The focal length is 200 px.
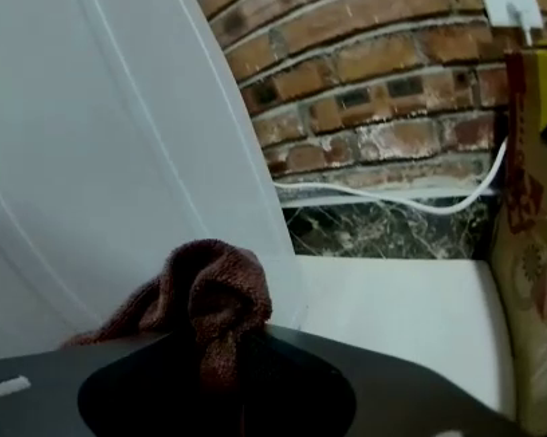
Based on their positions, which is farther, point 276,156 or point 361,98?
point 276,156

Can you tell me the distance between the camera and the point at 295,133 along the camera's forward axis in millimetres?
321

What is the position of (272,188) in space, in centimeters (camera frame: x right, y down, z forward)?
(0.0, -3.1, 21.0)

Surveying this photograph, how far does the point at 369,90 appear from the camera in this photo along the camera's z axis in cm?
24.9

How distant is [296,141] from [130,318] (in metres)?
0.326

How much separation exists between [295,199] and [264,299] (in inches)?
12.10

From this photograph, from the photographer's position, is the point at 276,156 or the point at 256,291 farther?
the point at 276,156

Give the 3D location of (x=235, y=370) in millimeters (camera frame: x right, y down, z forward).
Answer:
(-14, 70, 79)

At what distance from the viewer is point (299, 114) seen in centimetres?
30.2

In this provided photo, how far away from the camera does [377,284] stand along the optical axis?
32.6cm

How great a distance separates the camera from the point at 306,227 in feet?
1.296

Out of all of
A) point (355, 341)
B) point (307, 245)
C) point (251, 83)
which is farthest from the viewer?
point (307, 245)

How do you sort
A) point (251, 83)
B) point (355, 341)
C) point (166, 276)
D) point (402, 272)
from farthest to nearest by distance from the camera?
point (402, 272)
point (251, 83)
point (355, 341)
point (166, 276)

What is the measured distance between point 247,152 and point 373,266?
0.308 meters

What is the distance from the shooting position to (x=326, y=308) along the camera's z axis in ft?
1.040

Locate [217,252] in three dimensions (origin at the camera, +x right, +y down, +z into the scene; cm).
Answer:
(-2.5, 1.6, 8.9)

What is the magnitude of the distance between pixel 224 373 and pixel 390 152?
0.329 metres

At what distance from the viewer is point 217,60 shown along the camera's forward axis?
0.476 feet

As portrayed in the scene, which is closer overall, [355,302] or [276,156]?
[355,302]

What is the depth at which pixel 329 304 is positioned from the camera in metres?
0.322

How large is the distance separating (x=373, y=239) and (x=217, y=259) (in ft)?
1.095

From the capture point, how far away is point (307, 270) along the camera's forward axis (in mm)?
400

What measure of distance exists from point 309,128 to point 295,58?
0.105 meters
